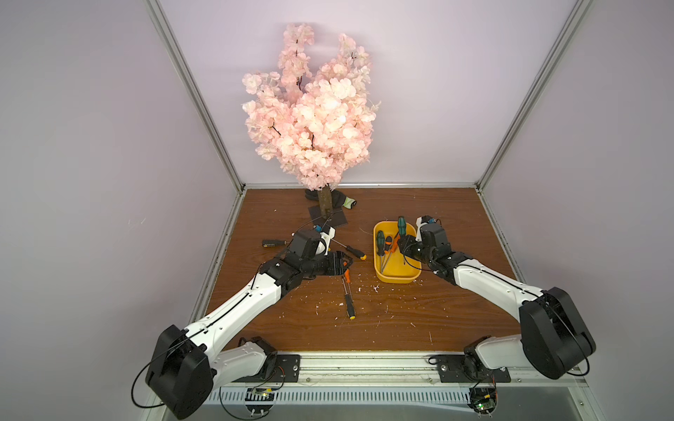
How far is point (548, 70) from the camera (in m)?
0.825
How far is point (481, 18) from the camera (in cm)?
114.9
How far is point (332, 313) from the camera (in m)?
0.857
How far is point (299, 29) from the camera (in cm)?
63.4
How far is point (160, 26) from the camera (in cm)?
74.0
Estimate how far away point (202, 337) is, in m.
0.427
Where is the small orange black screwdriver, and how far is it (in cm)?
(387, 242), 100.2 cm
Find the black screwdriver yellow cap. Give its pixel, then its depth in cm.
(364, 256), 96.6 cm
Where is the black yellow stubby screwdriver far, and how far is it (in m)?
(266, 244), 1.004 m
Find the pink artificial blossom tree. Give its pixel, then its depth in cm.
(317, 125), 62.6 cm
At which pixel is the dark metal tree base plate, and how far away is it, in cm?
(338, 218), 111.3 cm
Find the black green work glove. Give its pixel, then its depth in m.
(339, 200), 1.153 m
